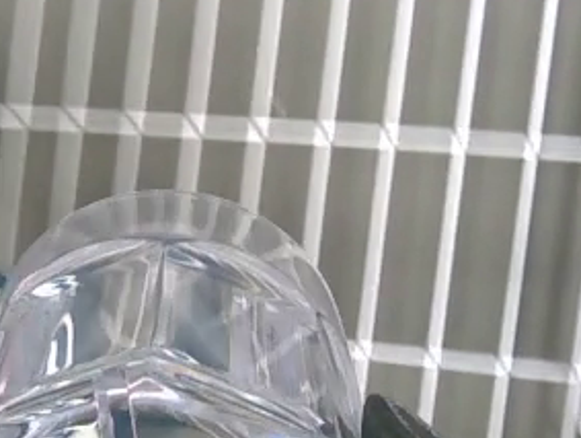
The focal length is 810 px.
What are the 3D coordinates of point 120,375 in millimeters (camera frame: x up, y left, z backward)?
(-21, 23, -105)

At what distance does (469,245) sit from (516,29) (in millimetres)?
86

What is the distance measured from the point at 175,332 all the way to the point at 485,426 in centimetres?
23.7

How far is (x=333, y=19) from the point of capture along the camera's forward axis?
34.4cm

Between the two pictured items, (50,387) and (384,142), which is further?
(384,142)

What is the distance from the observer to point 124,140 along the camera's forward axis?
1.130ft

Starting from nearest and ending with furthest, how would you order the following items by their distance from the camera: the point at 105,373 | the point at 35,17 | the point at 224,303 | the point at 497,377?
the point at 105,373 < the point at 224,303 < the point at 497,377 < the point at 35,17

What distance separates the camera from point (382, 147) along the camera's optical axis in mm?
337

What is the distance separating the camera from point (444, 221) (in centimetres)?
33.4

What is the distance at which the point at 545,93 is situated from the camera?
1.099 ft

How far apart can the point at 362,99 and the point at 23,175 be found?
0.488 feet

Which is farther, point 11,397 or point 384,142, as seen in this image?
point 384,142

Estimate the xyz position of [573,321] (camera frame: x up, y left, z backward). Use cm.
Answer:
(-4.1, -11.0, -32.8)

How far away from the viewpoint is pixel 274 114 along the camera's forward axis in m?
0.342

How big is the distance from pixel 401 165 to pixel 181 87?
0.097 meters

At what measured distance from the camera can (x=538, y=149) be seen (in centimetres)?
33.4

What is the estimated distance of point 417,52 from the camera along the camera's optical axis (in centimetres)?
34.0

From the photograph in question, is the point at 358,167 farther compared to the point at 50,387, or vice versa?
the point at 358,167

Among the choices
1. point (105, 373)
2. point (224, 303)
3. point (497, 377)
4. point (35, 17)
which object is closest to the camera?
point (105, 373)

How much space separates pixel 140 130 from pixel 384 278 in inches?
4.71

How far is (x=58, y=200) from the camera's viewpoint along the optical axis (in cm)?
34.4

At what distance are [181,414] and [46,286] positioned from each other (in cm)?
4.5

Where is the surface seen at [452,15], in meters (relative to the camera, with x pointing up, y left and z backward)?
(0.080, -0.063, -0.340)
